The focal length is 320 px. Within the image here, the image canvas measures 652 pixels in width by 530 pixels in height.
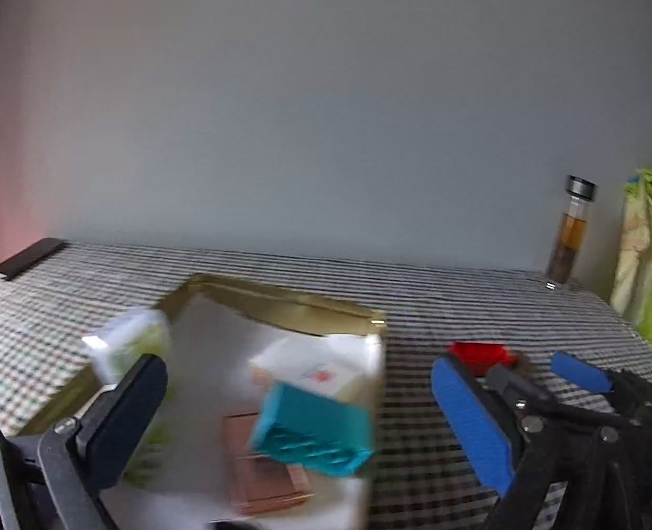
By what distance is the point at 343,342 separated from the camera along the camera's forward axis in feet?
0.99

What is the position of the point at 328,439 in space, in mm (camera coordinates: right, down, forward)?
(3, 95, 157)

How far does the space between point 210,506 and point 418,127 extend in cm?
51.5

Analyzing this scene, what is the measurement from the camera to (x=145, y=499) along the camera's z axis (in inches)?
5.14

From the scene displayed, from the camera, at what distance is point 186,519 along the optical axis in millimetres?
127

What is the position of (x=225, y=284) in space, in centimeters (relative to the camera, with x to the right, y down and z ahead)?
(-10.0, 2.0, 31.0)

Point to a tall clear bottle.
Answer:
[572, 231]

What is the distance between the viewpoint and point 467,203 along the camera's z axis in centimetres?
50.2

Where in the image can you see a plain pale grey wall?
[308,89]

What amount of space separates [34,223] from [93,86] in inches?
12.78

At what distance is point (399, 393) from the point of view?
260 mm

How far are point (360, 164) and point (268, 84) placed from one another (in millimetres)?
185

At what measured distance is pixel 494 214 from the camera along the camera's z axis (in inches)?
20.17

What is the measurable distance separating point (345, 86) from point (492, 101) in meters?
0.25

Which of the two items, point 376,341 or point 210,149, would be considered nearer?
point 376,341

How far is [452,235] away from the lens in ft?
1.72

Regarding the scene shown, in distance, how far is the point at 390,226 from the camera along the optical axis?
51.3 cm

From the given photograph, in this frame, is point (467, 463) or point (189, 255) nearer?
point (467, 463)

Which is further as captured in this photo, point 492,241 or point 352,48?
point 492,241
